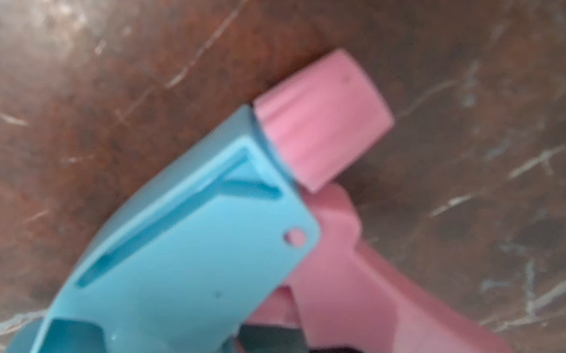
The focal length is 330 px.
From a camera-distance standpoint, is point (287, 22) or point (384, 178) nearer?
point (287, 22)

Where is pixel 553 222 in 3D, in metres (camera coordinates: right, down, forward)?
(0.065, 0.010, 0.096)

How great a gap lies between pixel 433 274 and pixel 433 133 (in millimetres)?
49

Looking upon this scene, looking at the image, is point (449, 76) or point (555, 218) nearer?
point (449, 76)

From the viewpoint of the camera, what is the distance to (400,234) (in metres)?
0.088

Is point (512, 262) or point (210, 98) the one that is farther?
point (512, 262)

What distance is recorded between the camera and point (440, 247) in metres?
0.095

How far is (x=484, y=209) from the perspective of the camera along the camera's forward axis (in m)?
0.088

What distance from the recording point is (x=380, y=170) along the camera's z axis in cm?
7.3

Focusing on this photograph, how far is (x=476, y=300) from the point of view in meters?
0.117

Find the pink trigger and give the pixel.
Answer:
[396,304]

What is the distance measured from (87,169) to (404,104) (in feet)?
0.195

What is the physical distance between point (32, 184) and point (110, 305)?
1.04 inches

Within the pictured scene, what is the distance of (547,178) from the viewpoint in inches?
3.31

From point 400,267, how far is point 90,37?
0.297ft

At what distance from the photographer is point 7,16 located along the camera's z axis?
3.8 centimetres

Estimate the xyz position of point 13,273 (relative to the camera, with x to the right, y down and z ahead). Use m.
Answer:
(-0.065, 0.022, 0.071)

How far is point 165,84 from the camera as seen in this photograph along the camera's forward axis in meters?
0.050
